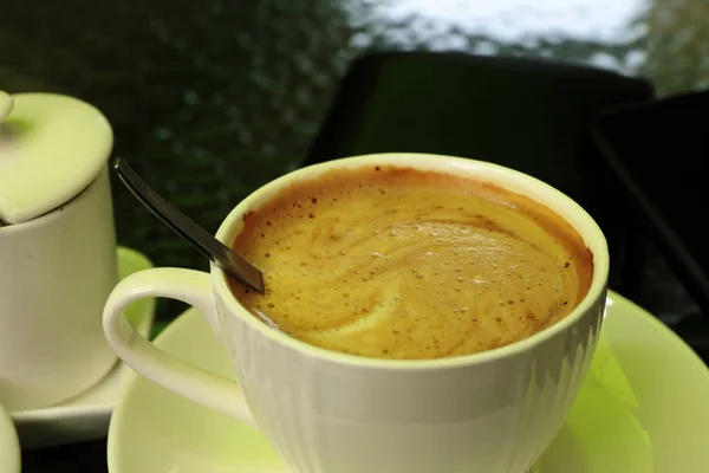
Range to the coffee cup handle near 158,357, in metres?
0.303m
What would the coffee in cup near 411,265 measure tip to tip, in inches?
3.4in
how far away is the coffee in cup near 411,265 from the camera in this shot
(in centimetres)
29.5cm
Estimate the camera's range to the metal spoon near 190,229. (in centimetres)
27.8cm
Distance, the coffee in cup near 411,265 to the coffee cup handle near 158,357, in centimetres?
6.7cm
